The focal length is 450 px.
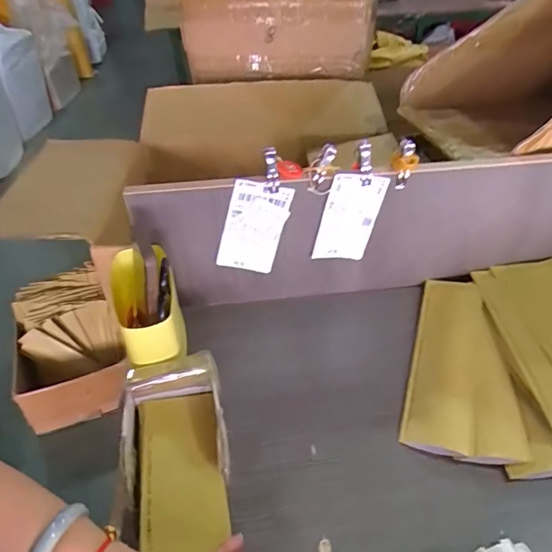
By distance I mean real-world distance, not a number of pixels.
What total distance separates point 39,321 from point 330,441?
1.040 m

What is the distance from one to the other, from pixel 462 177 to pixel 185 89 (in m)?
0.703

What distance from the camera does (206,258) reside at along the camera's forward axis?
23.91 inches

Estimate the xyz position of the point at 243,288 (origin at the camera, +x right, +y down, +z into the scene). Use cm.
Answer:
(-4.7, 1.8, 65.3)

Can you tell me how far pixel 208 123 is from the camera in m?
1.054

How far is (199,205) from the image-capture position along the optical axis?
56.2cm

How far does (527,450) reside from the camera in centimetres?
47.3

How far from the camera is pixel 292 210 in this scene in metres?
0.580

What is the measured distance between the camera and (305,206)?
57.8cm

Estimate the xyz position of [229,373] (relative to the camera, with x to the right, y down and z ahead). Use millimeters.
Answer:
(-59, 124, 567)

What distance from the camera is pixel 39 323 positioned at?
4.108 feet

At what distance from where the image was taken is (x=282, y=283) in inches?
25.88

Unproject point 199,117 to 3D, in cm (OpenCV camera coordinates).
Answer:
(-17.5, -36.3, 102.6)

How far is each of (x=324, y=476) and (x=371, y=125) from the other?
0.743m

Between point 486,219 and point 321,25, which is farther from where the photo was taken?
point 321,25

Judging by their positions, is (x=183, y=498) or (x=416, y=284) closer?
(x=183, y=498)

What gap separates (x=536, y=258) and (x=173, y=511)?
1.996 feet

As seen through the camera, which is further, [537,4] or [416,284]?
[537,4]

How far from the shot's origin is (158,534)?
414mm

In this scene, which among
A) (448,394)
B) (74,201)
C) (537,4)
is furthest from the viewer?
(74,201)

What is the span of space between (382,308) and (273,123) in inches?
24.87

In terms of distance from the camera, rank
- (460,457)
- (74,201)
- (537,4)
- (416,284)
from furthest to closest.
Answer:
(74,201), (537,4), (416,284), (460,457)

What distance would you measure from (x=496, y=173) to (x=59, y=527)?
600 millimetres
